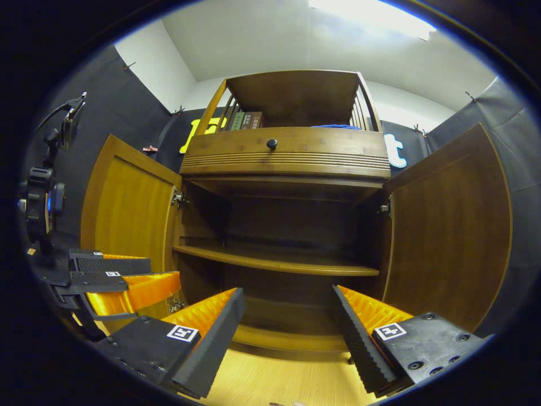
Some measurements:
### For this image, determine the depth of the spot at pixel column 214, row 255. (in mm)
roughly 358 mm

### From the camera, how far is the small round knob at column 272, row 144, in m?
roughly 0.363 m

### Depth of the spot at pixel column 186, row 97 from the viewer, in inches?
roughly 40.5 in

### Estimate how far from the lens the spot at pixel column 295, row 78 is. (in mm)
roughly 496 mm

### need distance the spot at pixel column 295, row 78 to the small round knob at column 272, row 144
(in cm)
roughly 39.8 cm

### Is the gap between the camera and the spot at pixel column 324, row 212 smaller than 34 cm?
no

